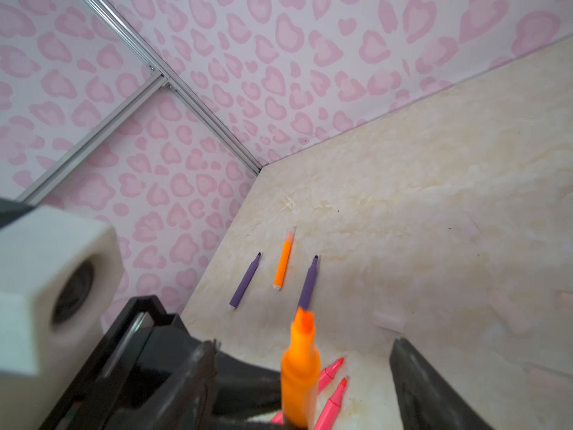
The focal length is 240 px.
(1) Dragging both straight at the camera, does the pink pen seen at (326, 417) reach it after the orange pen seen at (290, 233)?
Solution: No
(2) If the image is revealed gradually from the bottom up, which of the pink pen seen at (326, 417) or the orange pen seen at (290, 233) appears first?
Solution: The pink pen
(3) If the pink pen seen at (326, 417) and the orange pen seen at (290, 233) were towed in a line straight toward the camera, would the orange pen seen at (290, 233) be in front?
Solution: No
